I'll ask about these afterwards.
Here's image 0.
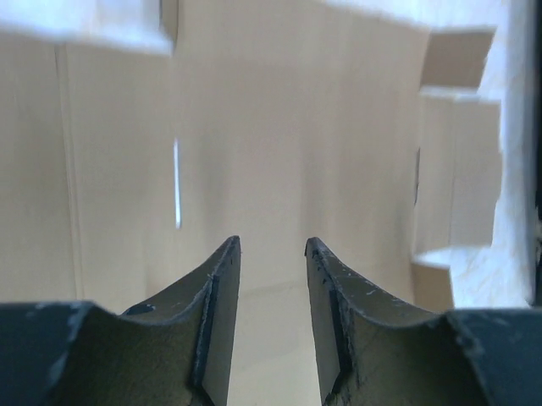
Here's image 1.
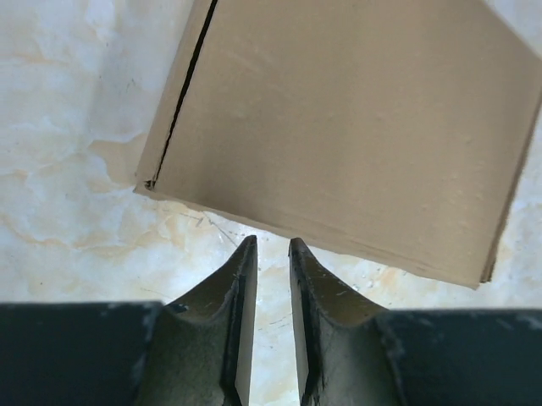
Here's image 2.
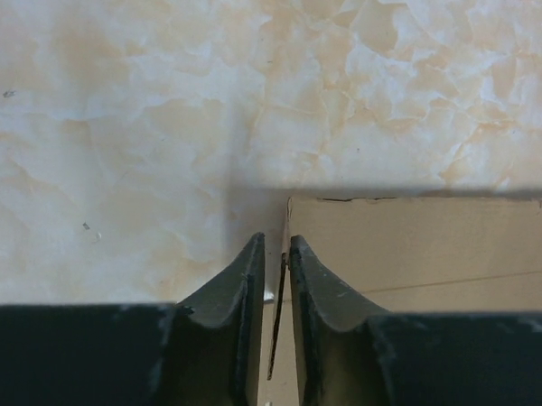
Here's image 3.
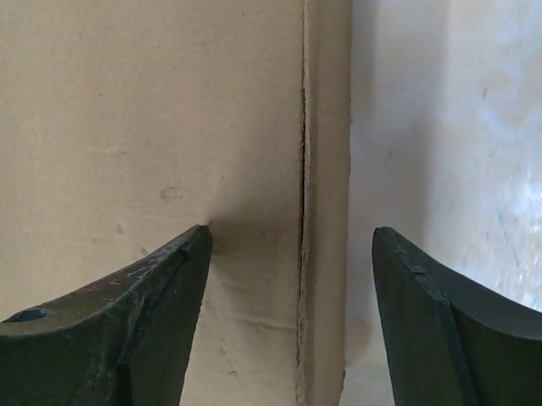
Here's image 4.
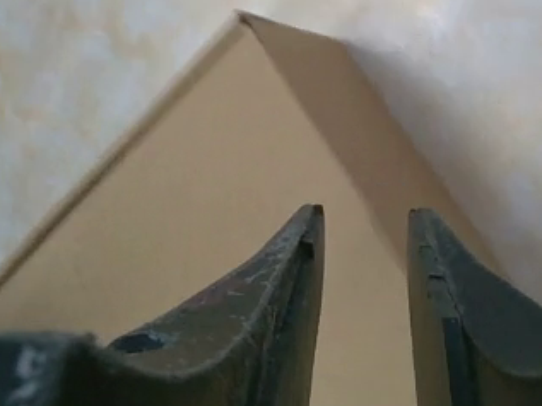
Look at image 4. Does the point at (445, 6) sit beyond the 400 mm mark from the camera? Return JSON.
{"estimate": false}
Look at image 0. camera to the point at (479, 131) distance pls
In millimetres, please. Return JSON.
{"estimate_mm": 410}
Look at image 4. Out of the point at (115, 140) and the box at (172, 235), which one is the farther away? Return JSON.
{"estimate": "point at (115, 140)"}
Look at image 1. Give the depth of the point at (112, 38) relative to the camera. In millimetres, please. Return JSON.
{"estimate_mm": 179}
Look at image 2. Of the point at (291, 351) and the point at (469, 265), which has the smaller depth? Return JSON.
{"estimate": "point at (291, 351)"}
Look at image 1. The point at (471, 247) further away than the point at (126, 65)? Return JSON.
{"estimate": true}
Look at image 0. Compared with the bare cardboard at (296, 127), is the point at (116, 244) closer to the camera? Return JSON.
{"estimate": true}
